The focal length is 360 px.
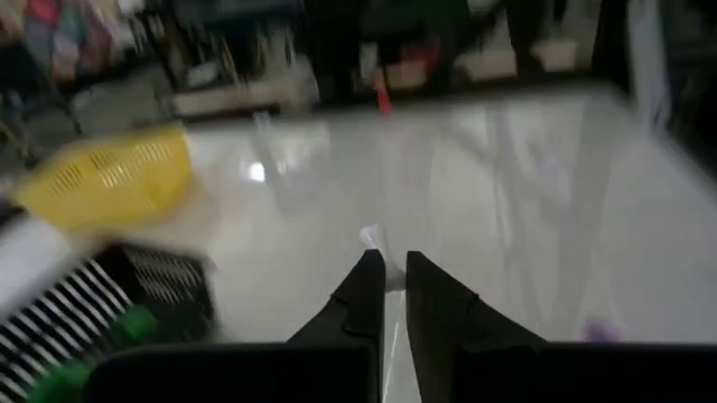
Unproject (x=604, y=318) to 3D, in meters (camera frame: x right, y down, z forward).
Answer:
(0.135, 0.063, 0.200)

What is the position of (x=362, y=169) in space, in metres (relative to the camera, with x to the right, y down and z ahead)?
(0.001, -0.037, 0.387)

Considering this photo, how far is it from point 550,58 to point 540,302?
16.18 inches

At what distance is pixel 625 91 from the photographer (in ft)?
1.36

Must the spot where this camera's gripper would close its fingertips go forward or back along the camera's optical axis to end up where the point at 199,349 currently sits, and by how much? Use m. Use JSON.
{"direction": "back", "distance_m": 0.075}

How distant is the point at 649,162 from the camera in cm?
30.7

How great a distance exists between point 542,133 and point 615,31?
16.1cm

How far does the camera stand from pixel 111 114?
13.286ft

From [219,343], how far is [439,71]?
1.366 feet

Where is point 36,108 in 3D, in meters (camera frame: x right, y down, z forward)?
(-3.188, -0.949, 3.516)

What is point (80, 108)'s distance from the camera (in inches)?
180.09

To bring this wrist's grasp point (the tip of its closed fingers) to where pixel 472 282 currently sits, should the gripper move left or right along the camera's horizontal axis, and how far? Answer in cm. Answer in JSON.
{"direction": "right", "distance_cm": 6.3}

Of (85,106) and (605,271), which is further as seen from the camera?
(85,106)

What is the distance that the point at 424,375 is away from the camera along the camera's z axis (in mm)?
76

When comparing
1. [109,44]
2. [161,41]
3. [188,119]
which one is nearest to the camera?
[188,119]

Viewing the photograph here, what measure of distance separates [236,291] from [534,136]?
1.070ft

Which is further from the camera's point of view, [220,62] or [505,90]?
[220,62]

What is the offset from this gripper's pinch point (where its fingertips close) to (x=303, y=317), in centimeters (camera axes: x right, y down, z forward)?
(-4.9, 5.6, 13.2)

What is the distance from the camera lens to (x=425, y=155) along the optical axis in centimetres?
38.9

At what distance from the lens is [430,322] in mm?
70

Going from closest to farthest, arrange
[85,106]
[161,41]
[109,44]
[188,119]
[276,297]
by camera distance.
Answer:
1. [276,297]
2. [188,119]
3. [161,41]
4. [85,106]
5. [109,44]

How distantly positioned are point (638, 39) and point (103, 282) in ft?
1.80

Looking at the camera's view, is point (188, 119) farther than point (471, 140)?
Yes

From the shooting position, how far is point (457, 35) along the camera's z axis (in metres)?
0.46

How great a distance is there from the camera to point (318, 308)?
246 mm

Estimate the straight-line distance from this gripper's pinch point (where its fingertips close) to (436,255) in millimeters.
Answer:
162

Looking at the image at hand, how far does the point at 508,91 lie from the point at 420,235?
303 millimetres
